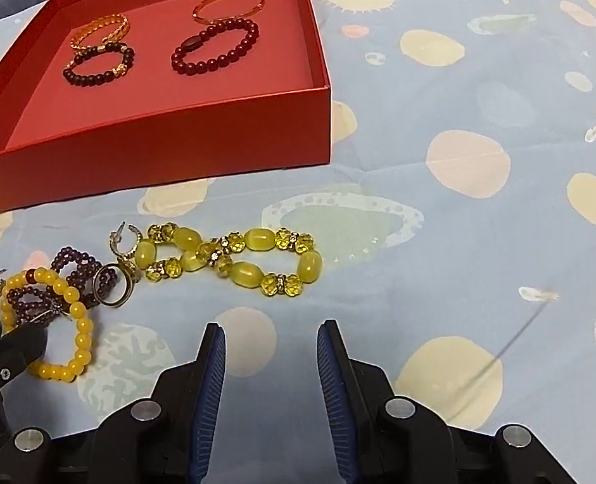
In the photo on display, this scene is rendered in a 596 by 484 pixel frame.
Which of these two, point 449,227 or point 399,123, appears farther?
point 399,123

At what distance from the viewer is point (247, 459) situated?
134 mm

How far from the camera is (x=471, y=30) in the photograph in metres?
0.250

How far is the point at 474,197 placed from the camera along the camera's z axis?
0.590 ft

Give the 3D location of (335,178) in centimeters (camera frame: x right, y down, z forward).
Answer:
(1.9, -3.1, 19.1)

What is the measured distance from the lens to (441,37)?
0.245 metres

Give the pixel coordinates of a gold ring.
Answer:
(114, 290)

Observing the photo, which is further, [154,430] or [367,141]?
[367,141]

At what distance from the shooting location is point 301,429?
0.139 metres

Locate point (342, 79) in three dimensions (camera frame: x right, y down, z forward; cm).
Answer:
(2.9, -10.0, 22.7)

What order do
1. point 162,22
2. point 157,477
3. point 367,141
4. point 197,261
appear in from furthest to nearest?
point 162,22, point 367,141, point 197,261, point 157,477

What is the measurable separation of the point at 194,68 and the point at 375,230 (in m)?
0.166

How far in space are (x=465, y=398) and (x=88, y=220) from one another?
20.4 cm

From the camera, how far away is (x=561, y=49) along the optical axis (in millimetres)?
237

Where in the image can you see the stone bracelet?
[232,260]

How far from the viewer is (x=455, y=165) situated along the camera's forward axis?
0.623 feet

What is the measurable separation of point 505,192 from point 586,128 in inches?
3.80

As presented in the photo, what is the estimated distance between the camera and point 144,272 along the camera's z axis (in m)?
0.177

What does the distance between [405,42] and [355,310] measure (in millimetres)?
194
